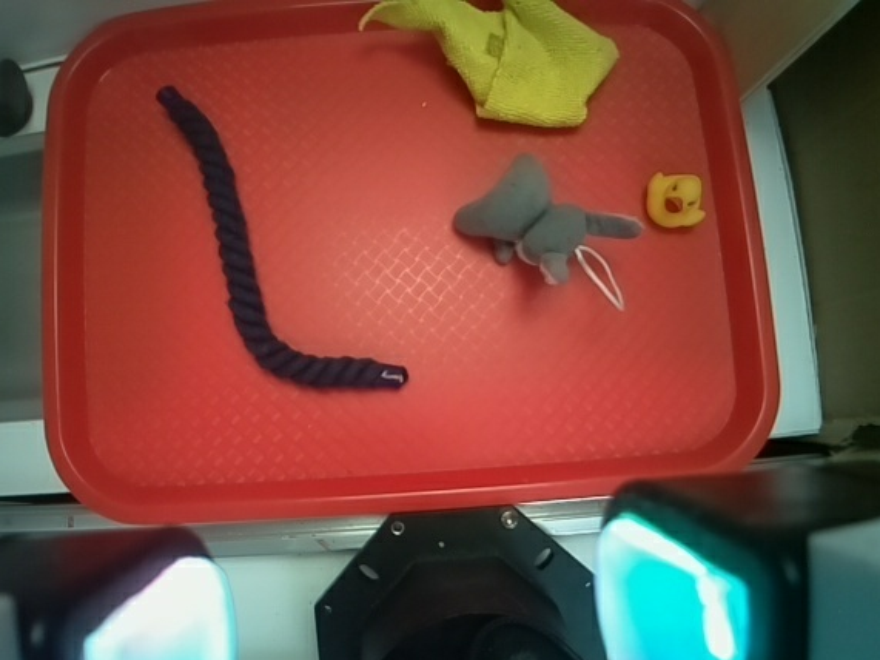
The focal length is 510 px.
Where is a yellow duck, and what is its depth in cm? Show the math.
Location: (675, 201)
Opposite edges: (646, 201), (701, 201)
Size in the image = 701 - 646 = 55 px
True size ≈ 3.0 cm
Distance = focal length · true size / size in the image = 510 · 3.0 / 55 = 27.8 cm
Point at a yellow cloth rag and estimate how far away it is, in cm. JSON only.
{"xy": [535, 71], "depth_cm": 28.3}
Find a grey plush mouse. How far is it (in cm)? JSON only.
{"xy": [544, 224], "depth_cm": 25.8}
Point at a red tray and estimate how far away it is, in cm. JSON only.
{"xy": [415, 461], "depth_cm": 28.6}
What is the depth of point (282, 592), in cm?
28.5
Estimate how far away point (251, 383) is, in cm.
28.9
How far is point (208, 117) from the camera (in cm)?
30.0
